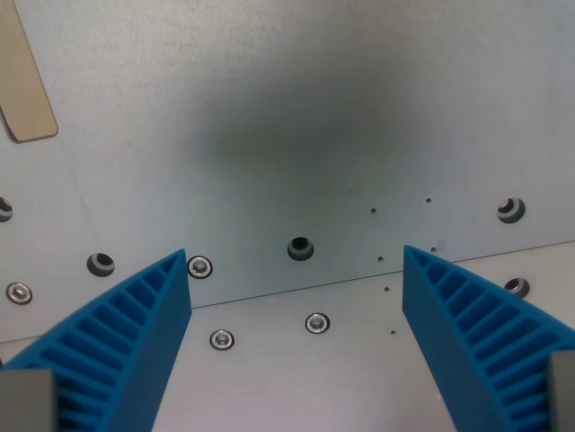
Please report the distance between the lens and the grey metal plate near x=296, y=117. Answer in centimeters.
Approximately 26.4 centimeters.

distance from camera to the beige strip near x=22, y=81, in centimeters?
Approximately 25.4 centimeters.

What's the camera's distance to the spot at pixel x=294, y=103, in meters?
Approximately 0.261 meters.

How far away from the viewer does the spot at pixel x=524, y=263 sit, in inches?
Approximately 11.8 inches.

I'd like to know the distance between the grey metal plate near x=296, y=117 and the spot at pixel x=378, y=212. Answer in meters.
Approximately 0.067 meters.

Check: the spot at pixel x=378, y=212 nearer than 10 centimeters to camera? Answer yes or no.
No.

